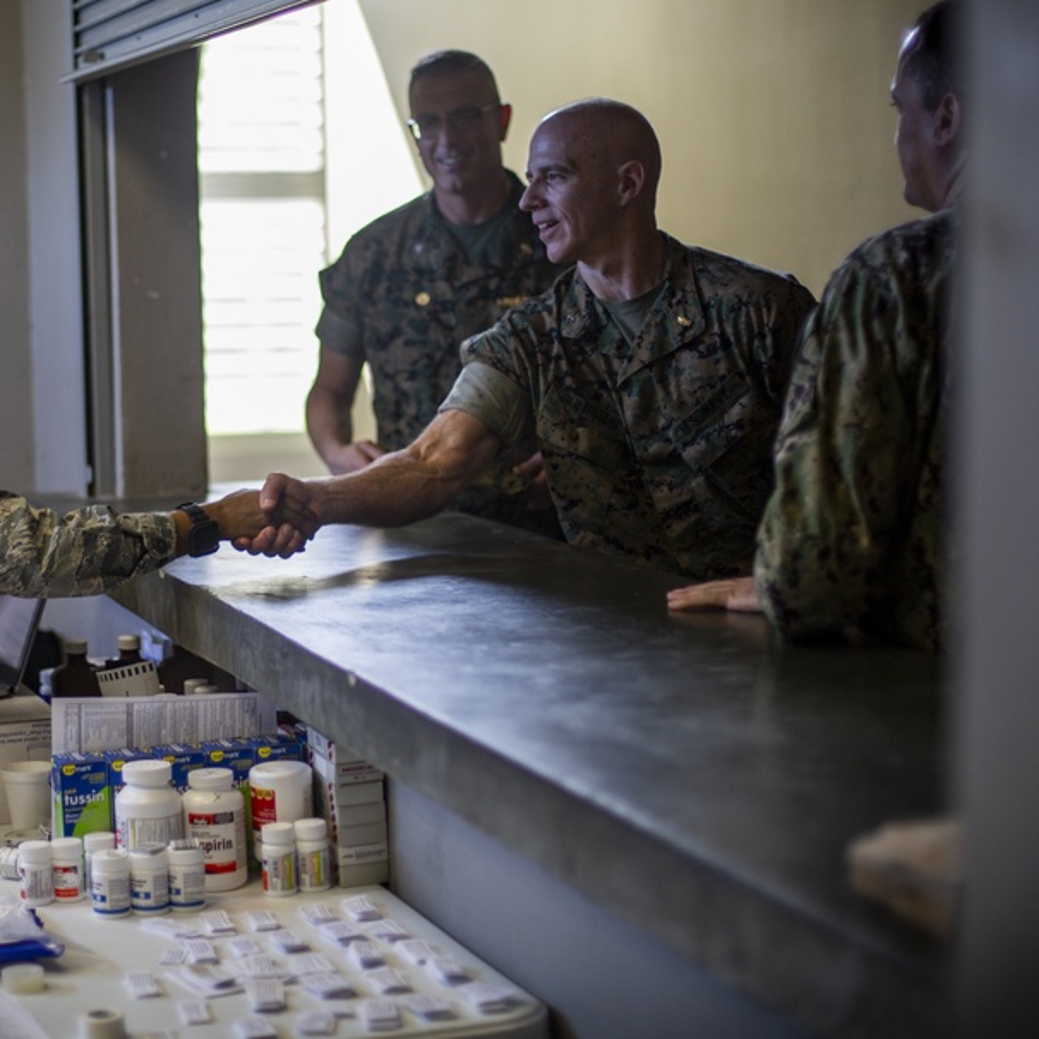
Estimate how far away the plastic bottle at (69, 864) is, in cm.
221.5
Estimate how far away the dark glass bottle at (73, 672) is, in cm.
281.2
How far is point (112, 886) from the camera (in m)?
2.129
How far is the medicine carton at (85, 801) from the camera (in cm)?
234.6
